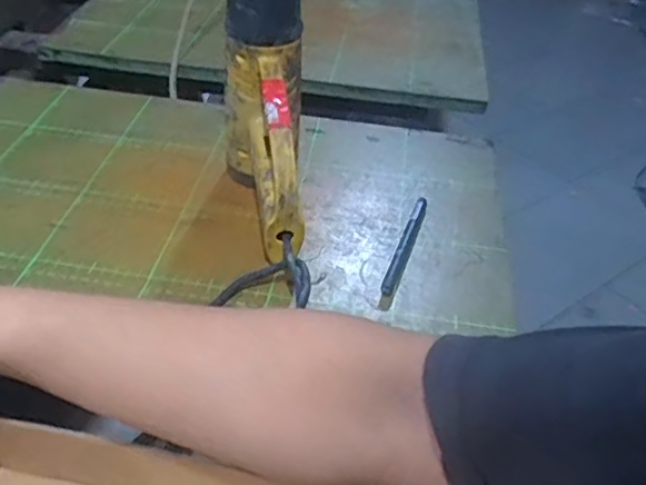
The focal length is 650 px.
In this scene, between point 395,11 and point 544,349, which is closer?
point 544,349

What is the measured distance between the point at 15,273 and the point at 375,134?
41.3 centimetres

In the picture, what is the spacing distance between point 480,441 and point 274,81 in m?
0.379

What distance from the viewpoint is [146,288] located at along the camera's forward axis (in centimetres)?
54.2

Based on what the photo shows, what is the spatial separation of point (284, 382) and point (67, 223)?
387mm

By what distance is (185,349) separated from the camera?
29.6 centimetres

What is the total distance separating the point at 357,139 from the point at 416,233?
18.1 cm

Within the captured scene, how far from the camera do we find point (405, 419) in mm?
291

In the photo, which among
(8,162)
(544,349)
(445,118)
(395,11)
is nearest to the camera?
(544,349)

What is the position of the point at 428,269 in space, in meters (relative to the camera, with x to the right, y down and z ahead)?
(0.094, 0.024, 0.579)

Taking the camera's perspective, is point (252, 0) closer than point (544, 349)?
No

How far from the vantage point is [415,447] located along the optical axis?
0.954ft

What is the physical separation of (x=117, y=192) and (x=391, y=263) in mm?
279

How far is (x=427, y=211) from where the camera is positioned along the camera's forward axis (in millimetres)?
641

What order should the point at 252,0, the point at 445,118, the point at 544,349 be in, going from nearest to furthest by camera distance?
the point at 544,349 < the point at 252,0 < the point at 445,118

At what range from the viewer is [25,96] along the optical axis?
76.1 cm

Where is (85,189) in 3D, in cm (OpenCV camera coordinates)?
(-23.2, -5.2, 63.0)

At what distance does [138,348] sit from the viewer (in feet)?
0.970

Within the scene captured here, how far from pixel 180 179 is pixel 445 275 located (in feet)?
0.913

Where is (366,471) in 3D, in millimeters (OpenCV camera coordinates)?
(20, 103, 295)

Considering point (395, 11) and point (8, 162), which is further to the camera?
point (395, 11)

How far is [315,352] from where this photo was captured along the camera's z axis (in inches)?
11.68

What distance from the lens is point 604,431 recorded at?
0.230m
